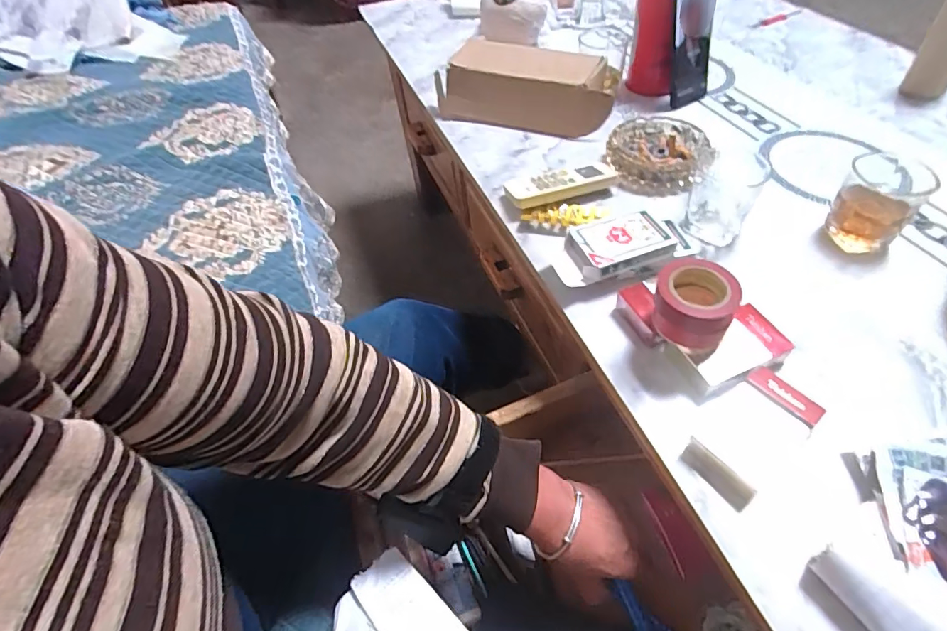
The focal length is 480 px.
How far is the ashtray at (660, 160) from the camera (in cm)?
61.0
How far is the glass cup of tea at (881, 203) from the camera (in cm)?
51.0
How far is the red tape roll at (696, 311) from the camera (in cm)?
39.8
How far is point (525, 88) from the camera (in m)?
0.65
